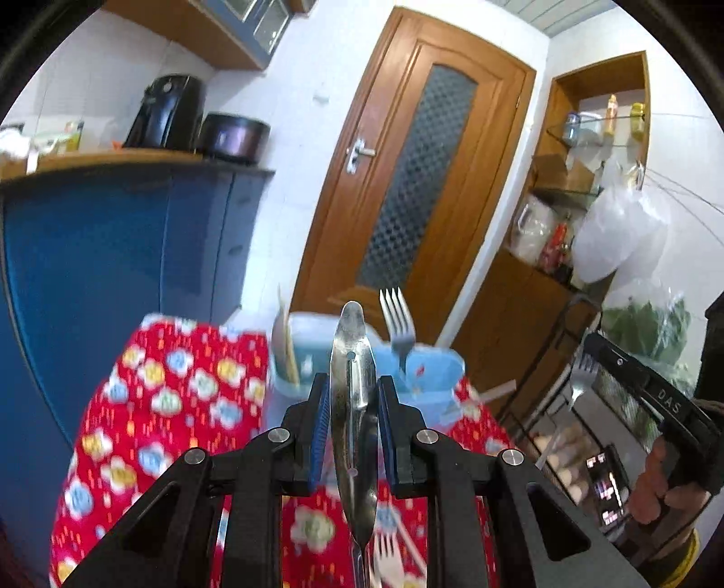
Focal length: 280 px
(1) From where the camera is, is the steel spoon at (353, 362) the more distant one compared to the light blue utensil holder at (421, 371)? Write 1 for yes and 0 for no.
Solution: 0
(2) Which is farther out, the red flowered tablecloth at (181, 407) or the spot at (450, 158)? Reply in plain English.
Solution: Of the red flowered tablecloth at (181, 407) and the spot at (450, 158), the one with the larger depth is the spot at (450, 158).
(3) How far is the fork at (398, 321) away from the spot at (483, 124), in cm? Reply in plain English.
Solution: The estimated distance from the spot at (483, 124) to the fork at (398, 321) is 140.1cm.
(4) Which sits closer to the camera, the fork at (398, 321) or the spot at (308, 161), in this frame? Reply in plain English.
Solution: Comparing the fork at (398, 321) and the spot at (308, 161), the smaller distance from the camera belongs to the fork at (398, 321).
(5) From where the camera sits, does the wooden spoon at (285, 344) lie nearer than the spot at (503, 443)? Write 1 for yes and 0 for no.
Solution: 1
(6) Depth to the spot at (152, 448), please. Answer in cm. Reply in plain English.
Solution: In this image, the depth of the spot at (152, 448) is roughly 19.9cm.
